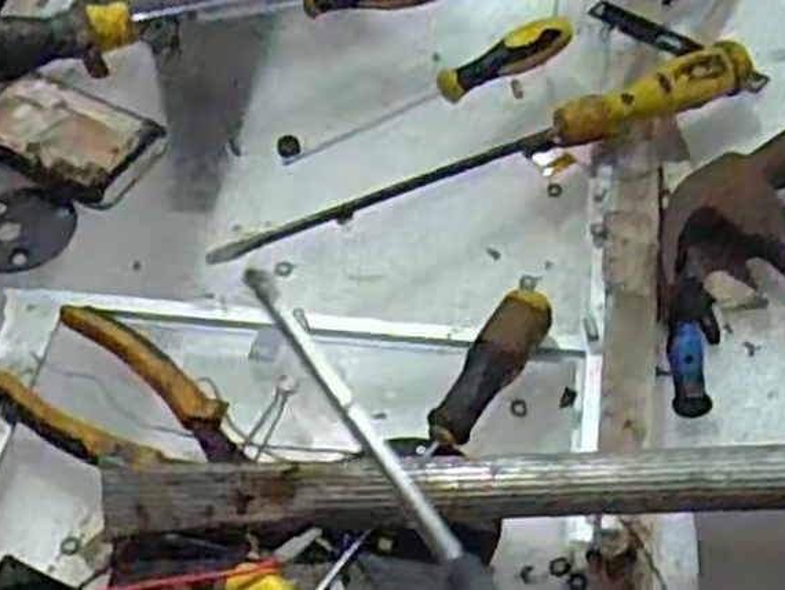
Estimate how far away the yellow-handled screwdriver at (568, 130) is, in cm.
56.7
